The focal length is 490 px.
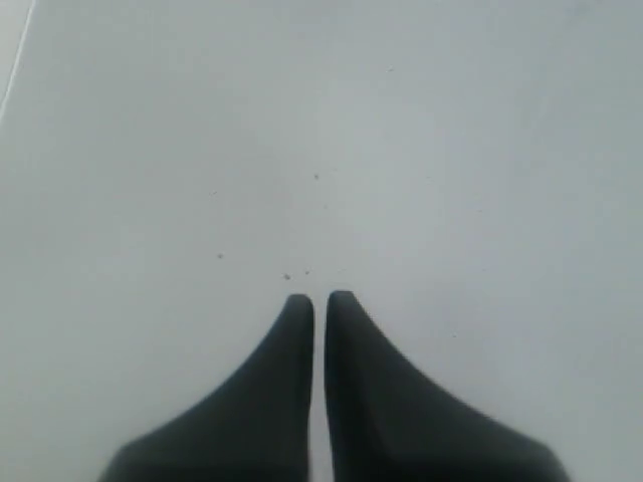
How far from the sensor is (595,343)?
681 millimetres

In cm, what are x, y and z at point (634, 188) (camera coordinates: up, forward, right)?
(4.3, 70.7, 44.5)

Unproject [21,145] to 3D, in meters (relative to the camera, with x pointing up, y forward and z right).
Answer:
(0.103, 0.701, -0.418)

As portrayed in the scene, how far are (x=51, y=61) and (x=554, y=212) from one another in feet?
2.444

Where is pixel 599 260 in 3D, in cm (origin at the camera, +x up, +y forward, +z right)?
(-5.8, 69.3, 38.8)

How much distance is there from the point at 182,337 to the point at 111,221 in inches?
7.38

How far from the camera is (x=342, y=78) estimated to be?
71.4 cm

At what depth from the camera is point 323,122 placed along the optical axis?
706 mm

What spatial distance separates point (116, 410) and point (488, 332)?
51.8 cm

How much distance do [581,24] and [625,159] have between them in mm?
206

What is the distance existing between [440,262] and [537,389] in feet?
0.694

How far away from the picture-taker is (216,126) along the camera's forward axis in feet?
2.312

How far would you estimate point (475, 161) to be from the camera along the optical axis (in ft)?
2.308

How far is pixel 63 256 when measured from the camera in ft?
2.230

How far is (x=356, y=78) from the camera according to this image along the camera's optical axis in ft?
2.342

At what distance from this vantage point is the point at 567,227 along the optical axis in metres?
0.697

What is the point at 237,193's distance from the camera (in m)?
0.693

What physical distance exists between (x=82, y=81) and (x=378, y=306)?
1.725 ft
